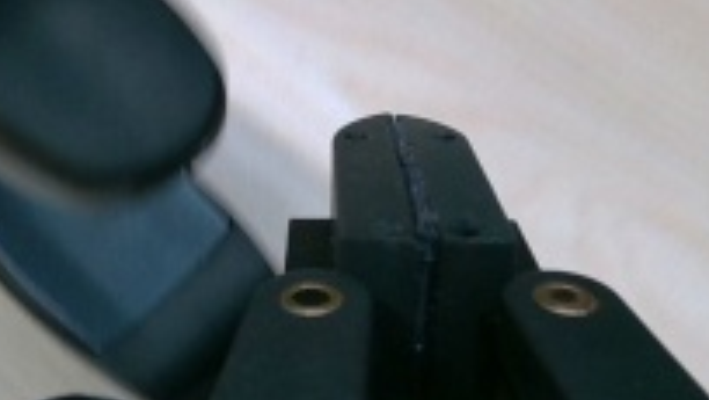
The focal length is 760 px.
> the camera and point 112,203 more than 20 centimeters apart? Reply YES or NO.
NO
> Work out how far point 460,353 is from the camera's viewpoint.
8.4 centimeters
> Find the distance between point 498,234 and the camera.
8.3 centimeters
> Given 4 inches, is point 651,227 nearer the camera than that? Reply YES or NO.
NO
